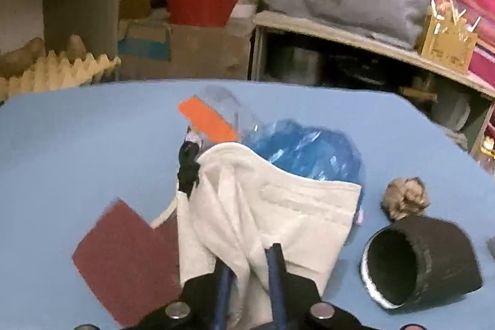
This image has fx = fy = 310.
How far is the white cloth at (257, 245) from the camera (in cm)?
13.9
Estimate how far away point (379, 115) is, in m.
0.455
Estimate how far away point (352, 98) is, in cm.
49.2
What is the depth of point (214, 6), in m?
0.697
